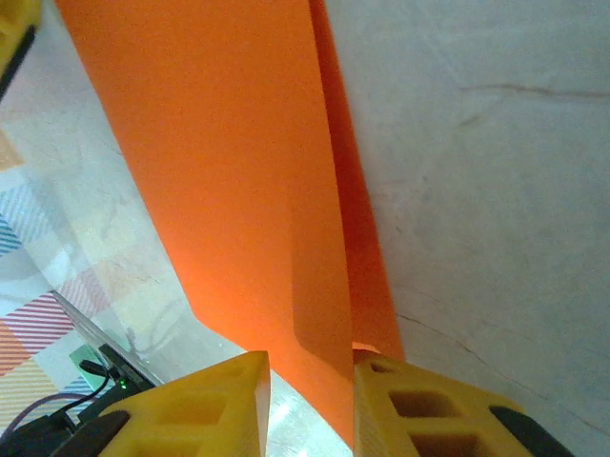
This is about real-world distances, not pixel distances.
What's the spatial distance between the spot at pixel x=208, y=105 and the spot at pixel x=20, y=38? 8.1 centimeters
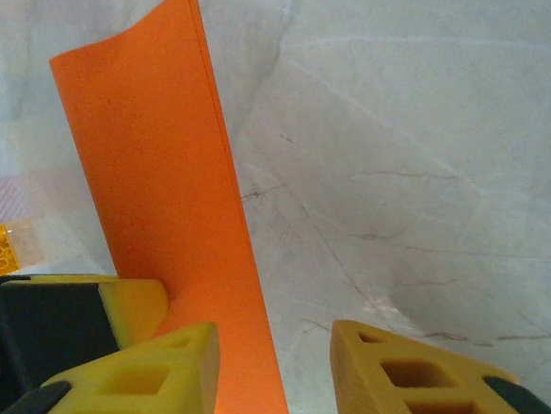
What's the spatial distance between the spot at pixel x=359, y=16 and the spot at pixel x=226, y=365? 14.7 centimeters
